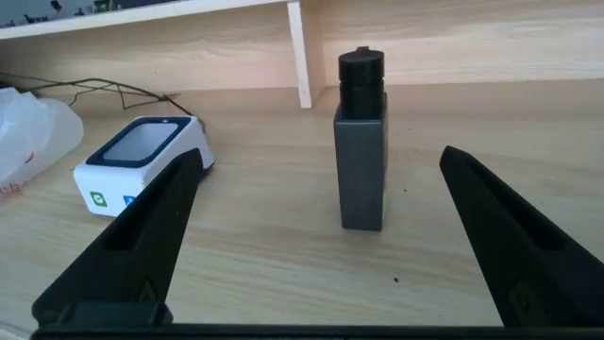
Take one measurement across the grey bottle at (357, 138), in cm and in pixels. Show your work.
True span: about 3.5 cm
Edge pixels: (334, 138), (386, 138)
Span in pixels = 386 - 334 = 52 px
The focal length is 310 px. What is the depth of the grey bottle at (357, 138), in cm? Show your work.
Distance from the camera = focal length * true span / span in pixels = 310 * 3.5 / 52 = 20.9 cm
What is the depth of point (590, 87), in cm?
39.8
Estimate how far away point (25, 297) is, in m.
0.254
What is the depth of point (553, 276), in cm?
6.5
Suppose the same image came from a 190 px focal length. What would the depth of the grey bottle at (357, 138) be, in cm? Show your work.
Distance from the camera = focal length * true span / span in pixels = 190 * 3.5 / 52 = 12.8 cm
